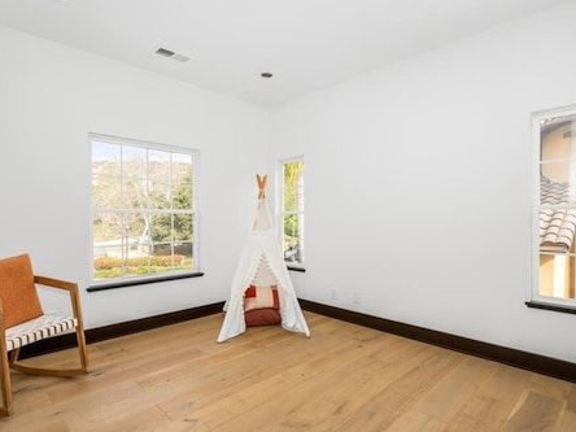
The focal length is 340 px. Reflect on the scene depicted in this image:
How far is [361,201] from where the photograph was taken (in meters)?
3.84

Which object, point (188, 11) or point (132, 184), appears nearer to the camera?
point (188, 11)

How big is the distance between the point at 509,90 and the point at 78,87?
12.8ft

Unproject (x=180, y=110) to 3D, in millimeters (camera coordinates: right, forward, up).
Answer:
(-1267, 4068, 1242)

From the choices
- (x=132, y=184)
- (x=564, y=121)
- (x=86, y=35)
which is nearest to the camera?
(x=564, y=121)

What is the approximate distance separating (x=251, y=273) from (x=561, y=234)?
2782mm

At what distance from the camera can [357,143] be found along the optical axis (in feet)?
12.8

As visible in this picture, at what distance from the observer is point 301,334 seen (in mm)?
3521

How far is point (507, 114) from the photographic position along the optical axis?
9.18ft

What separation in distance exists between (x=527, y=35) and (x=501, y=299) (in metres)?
2.14

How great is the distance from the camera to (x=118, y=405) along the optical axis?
7.22 ft

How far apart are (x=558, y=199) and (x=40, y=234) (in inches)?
173

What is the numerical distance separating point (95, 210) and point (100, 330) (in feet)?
3.90

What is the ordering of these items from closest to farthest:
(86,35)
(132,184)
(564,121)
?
(564,121)
(86,35)
(132,184)

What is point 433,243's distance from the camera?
3.21 meters

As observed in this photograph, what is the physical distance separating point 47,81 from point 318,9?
2.50 m

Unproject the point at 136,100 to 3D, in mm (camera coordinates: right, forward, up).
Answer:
(-1625, 3703, 1239)

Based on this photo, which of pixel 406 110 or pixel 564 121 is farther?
pixel 406 110

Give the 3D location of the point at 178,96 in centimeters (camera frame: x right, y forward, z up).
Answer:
(-129, 404, 140)

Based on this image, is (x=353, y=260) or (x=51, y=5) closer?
(x=51, y=5)

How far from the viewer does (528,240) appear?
2663 millimetres

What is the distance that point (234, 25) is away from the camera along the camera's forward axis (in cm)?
289

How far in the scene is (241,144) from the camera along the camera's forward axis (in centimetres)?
470
